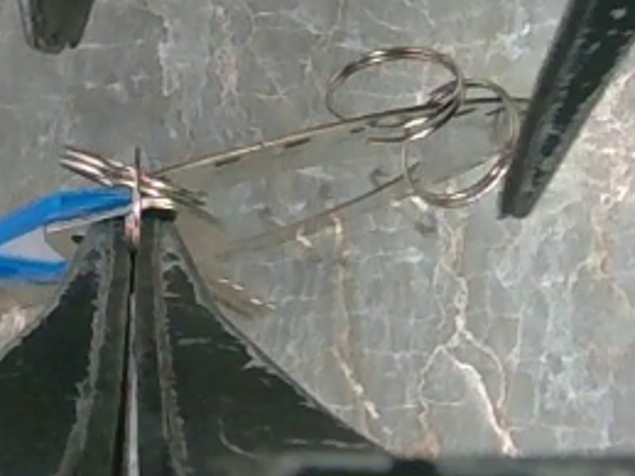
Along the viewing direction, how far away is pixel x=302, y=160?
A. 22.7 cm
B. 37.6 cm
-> B
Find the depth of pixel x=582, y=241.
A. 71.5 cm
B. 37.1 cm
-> B
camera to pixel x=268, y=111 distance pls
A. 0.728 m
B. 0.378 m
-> B
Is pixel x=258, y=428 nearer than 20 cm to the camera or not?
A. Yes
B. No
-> A
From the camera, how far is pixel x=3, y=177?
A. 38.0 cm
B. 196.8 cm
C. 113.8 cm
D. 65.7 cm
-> A
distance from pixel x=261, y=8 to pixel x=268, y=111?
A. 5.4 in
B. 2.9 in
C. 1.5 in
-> C
